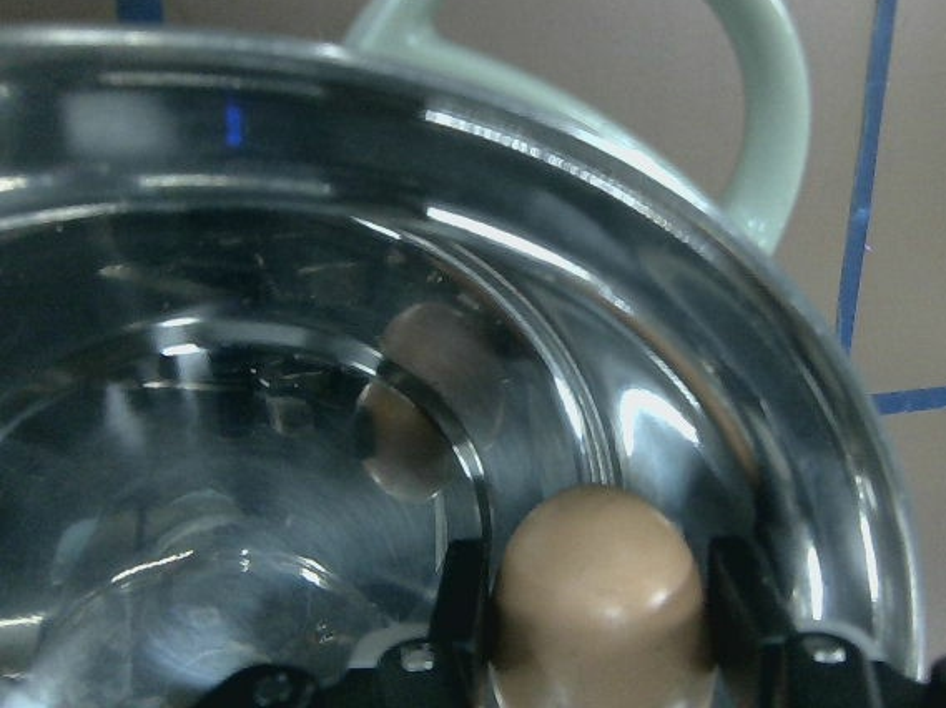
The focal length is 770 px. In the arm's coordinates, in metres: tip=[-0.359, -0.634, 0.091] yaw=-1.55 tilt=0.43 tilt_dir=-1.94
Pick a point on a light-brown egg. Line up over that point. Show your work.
Light-brown egg: at (601, 604)
Going straight down, the gripper lands at: (596, 587)
Error right in the picture ≈ -0.011 m
Error up in the picture ≈ 0.014 m (as if seen from straight overhead; perspective puts the point's pixel below the landing spot)
Picture right, in the arm's axes = (cos(yaw), sin(yaw)) = (cos(-1.55), sin(-1.55)) = (0.021, -1.000)
Picture up, in the arm's axes = (-sin(yaw), cos(yaw)) = (1.000, 0.021)
Move = error right * picture right + error up * picture up = -0.011 * (0.021, -1.000) + 0.014 * (1.000, 0.021) = (0.014, 0.011) m
Target = tip + move = (-0.359, -0.634) + (0.014, 0.011) = (-0.345, -0.623) m
Length of the move = sqrt(0.014^2 + 0.011^2) = 0.018 m
Lined up before moving (within 0.02 m)? 0.018 < 0.02, so yes
